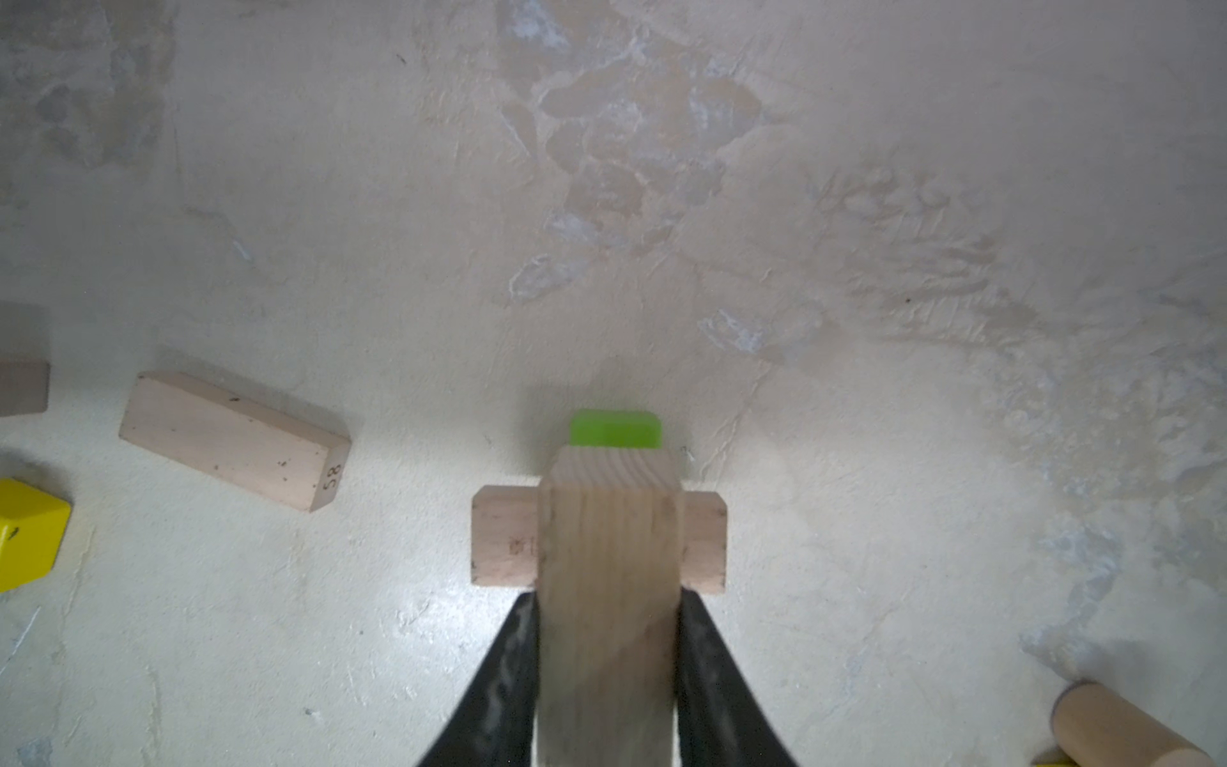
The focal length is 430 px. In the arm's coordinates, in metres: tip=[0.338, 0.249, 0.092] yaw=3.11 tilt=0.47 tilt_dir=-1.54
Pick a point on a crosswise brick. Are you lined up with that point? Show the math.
Crosswise brick: pixel (505, 537)
Going straight down, the gripper lands at: (602, 624)
Error right in the picture ≈ -0.029 m
Error up in the picture ≈ 0.006 m
Picture right, in the arm's axes = (cos(yaw), sin(yaw)) = (cos(3.11), sin(3.11)) = (-1.000, 0.032)
Picture up, in the arm's axes = (-sin(yaw), cos(yaw)) = (-0.032, -1.000)
Move = error right × picture right + error up × picture up = -0.029 × (-1.000, 0.032) + 0.006 × (-0.032, -1.000) = (0.029, -0.007) m
Goal = tip + move = (0.338, 0.249) + (0.029, -0.007) = (0.367, 0.242) m
Distance to move = √(0.029² + (-0.007)²) = 0.030 m
Lined up (within 0.02 m)? 0.030 ≥ 0.02, so no
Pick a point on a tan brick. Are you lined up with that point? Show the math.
Tan brick: pixel (608, 525)
Going straight down, the gripper lands at: (602, 624)
Error right in the picture ≈ 0.001 m
Error up in the picture ≈ 0.023 m
Picture right, in the arm's axes = (cos(yaw), sin(yaw)) = (cos(3.11), sin(3.11)) = (-1.000, 0.032)
Picture up, in the arm's axes = (-sin(yaw), cos(yaw)) = (-0.032, -1.000)
Move = error right × picture right + error up × picture up = 0.001 × (-1.000, 0.032) + 0.023 × (-0.032, -1.000) = (-0.002, -0.023) m
Goal = tip + move = (0.338, 0.249) + (-0.002, -0.023) = (0.336, 0.226) m
Distance to move = √((-0.002)² + (-0.023)²) = 0.023 m
Lined up (within 0.02 m)? 0.023 ≥ 0.02, so no
